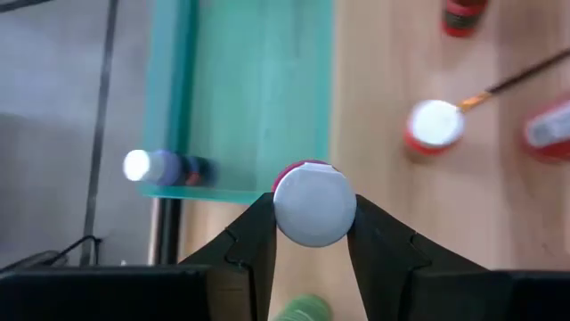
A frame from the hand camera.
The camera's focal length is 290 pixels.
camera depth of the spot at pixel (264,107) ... 31.8 cm.
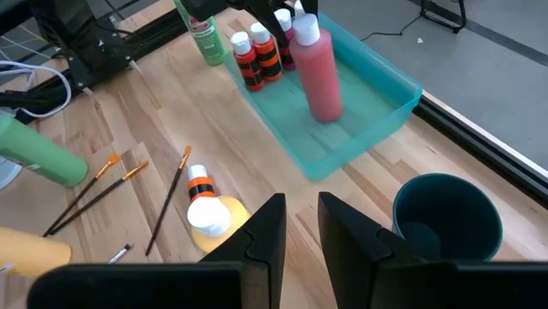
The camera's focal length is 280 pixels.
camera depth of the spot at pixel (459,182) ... 24.4 cm.
